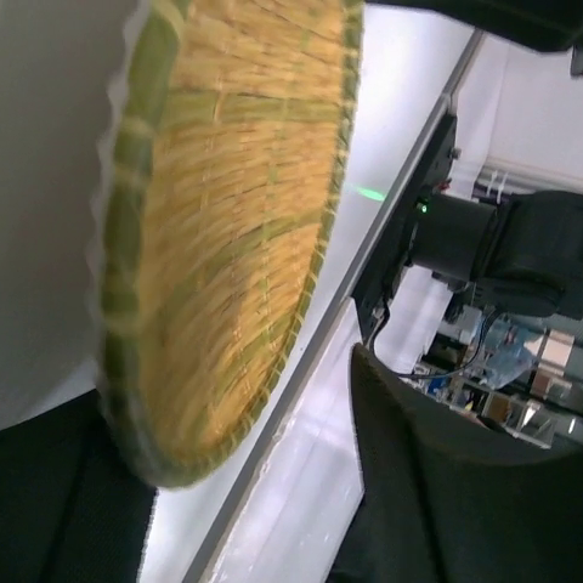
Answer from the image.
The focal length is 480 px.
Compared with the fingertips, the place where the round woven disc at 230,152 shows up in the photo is higher.
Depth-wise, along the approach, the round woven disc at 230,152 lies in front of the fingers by 4.9 cm.
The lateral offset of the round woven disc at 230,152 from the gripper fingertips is 1.0 cm to the left.
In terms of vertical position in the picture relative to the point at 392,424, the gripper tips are further up.
